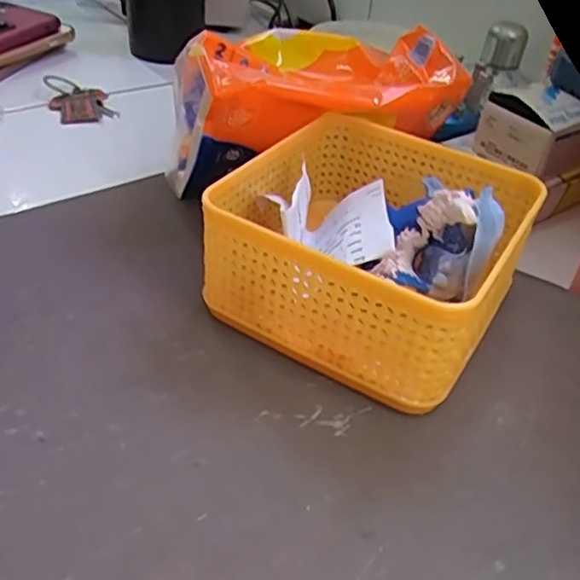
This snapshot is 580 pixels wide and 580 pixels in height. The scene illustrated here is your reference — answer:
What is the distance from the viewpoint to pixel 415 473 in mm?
247

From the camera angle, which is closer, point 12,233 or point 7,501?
point 7,501

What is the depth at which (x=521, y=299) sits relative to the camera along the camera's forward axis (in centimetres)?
32.7

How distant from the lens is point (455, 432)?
0.266 metres

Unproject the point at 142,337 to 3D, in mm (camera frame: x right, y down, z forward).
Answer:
(-70, 22, 294)

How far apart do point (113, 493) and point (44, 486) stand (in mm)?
26

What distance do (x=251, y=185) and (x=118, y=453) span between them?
0.141m

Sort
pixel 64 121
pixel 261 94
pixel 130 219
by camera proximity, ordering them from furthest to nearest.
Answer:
pixel 64 121 > pixel 130 219 > pixel 261 94

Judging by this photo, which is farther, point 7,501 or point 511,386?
point 511,386

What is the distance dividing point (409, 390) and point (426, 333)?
33 millimetres

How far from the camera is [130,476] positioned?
0.770 ft

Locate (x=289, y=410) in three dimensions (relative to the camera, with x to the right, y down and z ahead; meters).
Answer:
(0.000, 0.051, 0.261)

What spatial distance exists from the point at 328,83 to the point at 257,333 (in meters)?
0.164

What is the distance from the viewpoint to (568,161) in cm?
39.8

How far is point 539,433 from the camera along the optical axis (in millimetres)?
269

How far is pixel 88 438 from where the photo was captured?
0.809ft

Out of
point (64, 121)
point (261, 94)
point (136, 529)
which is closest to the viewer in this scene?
point (136, 529)

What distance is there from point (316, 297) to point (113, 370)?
0.315ft

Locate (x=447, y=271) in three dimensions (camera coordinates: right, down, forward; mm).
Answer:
(73, -8, 286)

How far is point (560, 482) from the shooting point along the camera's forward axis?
0.820 feet

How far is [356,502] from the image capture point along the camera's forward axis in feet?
0.771

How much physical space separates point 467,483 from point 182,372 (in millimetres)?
130
